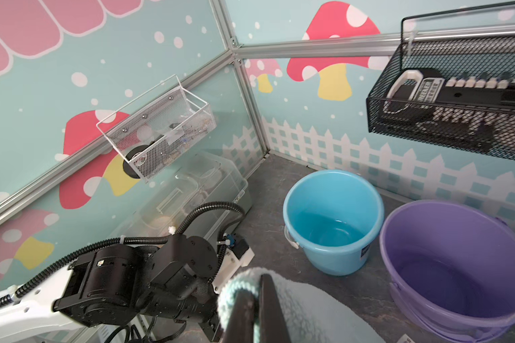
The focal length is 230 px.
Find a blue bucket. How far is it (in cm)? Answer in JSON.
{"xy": [333, 206], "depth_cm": 63.8}
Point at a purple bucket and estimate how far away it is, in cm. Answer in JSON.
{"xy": [463, 267], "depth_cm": 48.2}
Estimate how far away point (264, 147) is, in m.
1.071
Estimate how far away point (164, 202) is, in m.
0.708
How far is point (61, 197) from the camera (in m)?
0.598
